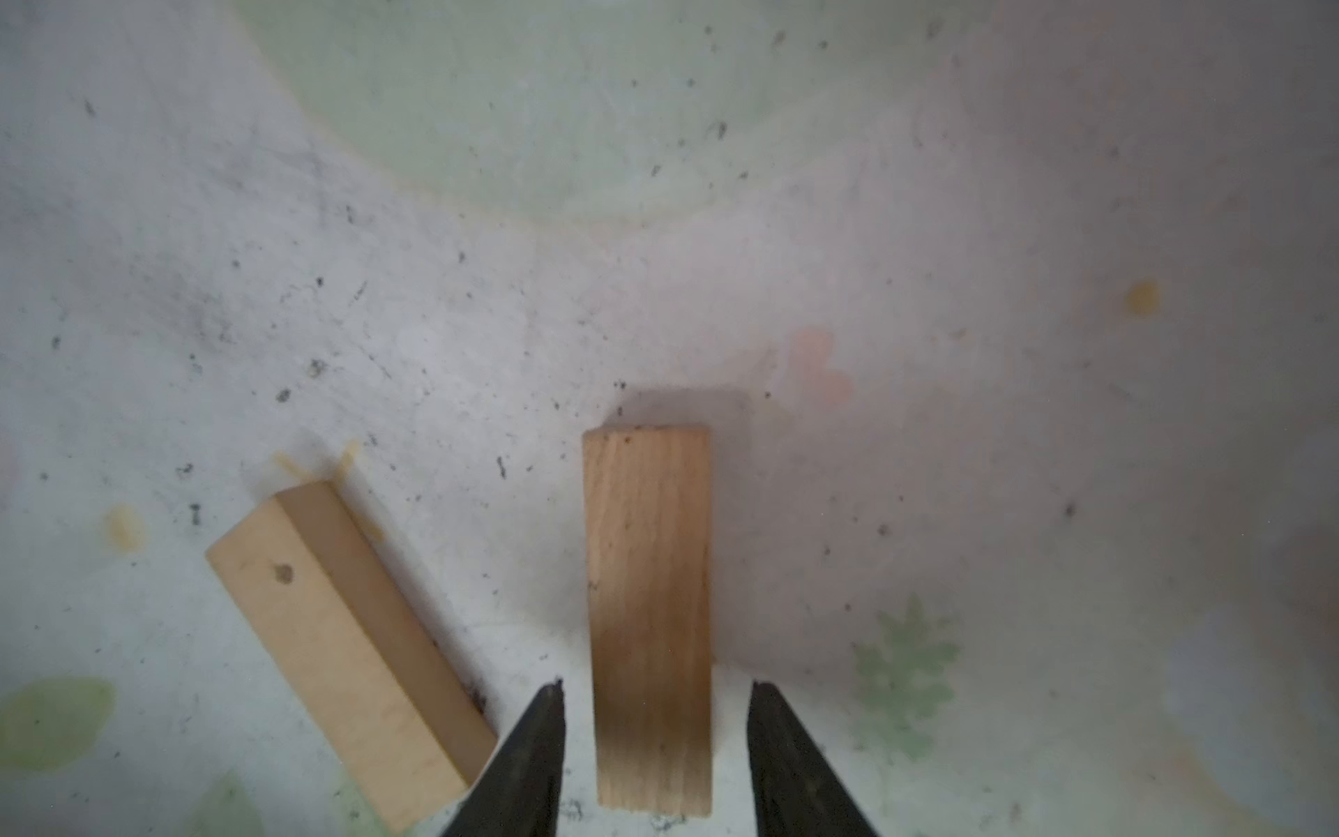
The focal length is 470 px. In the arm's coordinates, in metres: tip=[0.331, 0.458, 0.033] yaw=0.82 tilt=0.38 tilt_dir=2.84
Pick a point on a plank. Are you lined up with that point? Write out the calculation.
Plank: at (648, 466)
Where the gripper would land: (652, 707)
Gap right in the image: about -0.001 m
Gap up in the image: about 0.047 m
Image right, in the arm's axes = (cos(yaw), sin(yaw)) = (cos(0.82), sin(0.82)) = (0.682, 0.731)
Image up, in the arm's axes = (-sin(yaw), cos(yaw)) = (-0.731, 0.682)
Move = gap right * image right + gap up * image up = -0.001 * (0.682, 0.731) + 0.047 * (-0.731, 0.682) = (-0.035, 0.031) m
Target = tip + move = (0.331, 0.458) + (-0.035, 0.031) = (0.296, 0.489) m
Distance to move = sqrt((-0.035)^2 + 0.031^2) = 0.047 m
Lined up (within 0.02 m)? 0.047 >= 0.02, so no
